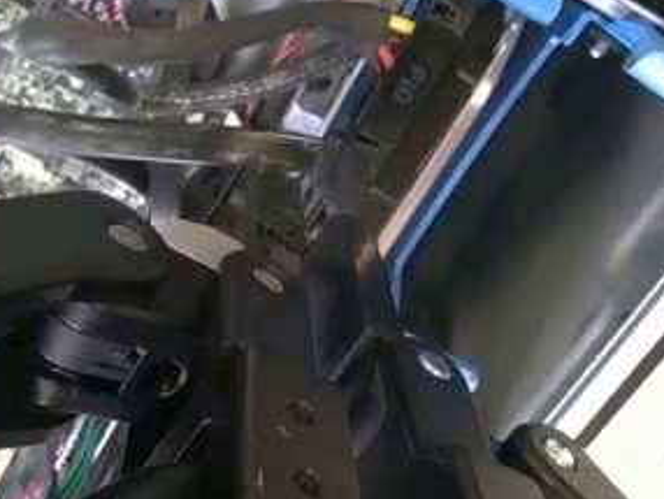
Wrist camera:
How far is pixel 258,472 from where the picture was taken? 8.1 centimetres.
How far is pixel 412,367 from where the picture was taken? 11.9 centimetres.
How far is pixel 379,112 from where the picture was taken? 17.0 centimetres.
How far is pixel 576,388 from where the picture was taken? 18.2 centimetres.
How far is pixel 347,40 from where the picture was taken? 16.6 centimetres.
How far is pixel 29,179 from where the picture was taken? 32.5 centimetres.
